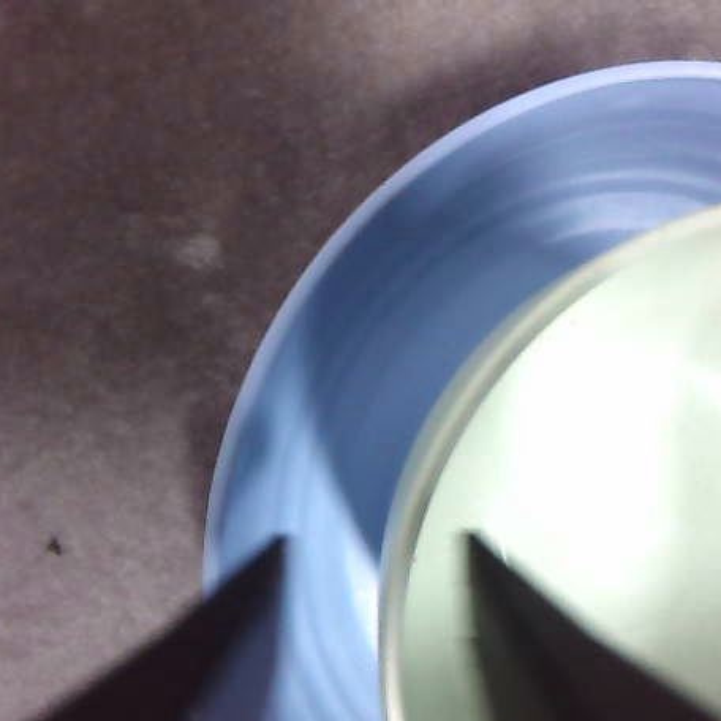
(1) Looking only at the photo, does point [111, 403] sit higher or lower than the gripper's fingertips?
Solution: Higher.
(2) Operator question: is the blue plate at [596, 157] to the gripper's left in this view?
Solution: No.
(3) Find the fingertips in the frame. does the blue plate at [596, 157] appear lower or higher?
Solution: Higher.
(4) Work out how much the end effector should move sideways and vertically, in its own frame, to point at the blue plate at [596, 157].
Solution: Right: 4.6 cm / up: 6.2 cm.
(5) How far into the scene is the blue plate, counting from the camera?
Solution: About 15.7 cm.
